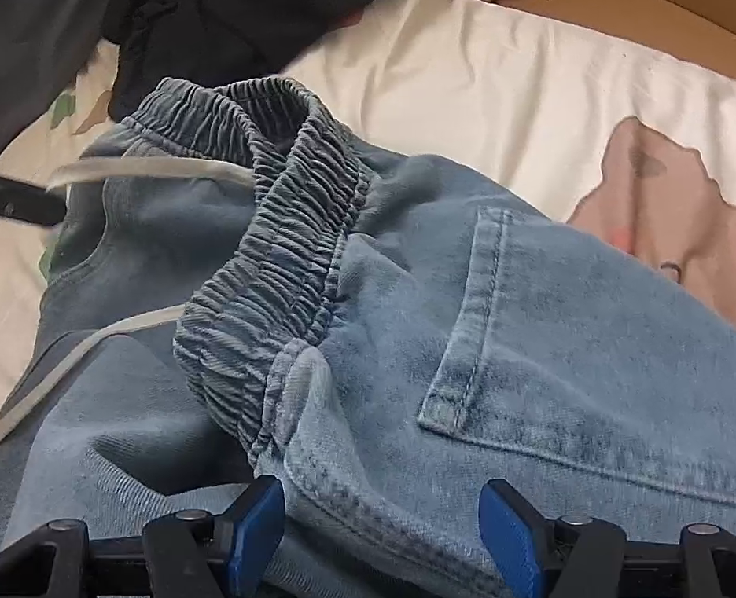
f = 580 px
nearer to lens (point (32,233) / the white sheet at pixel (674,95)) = the white sheet at pixel (674,95)
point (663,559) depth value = 7.5 centimetres
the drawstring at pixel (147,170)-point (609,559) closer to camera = point (609,559)
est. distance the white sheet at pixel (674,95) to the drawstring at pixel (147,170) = 33.5 centimetres
